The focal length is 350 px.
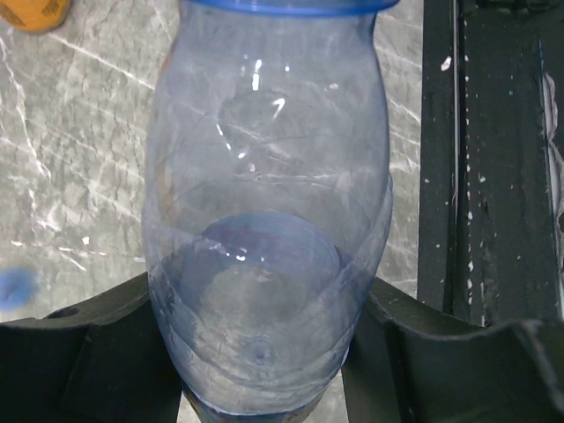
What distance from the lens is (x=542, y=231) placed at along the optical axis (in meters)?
0.254

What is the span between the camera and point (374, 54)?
12.48 inches

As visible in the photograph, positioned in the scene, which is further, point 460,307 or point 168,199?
point 168,199

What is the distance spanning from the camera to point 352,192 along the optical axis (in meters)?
0.274

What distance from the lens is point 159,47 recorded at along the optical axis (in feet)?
1.032

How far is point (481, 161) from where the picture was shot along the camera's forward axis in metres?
0.271

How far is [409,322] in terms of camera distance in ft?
0.232

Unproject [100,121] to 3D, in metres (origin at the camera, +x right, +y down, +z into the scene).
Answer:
(-0.156, -0.080, 0.297)

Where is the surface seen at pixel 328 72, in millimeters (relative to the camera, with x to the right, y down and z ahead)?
(43, -128, 311)

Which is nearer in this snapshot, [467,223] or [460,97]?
[467,223]

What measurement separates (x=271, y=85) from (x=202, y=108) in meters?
0.065

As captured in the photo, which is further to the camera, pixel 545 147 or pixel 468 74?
pixel 468 74

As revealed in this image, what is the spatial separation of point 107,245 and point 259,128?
15.6 cm

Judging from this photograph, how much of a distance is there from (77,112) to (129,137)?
0.185 feet

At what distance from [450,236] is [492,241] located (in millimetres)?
28

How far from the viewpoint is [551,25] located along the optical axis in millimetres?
296

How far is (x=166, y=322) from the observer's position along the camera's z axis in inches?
3.56
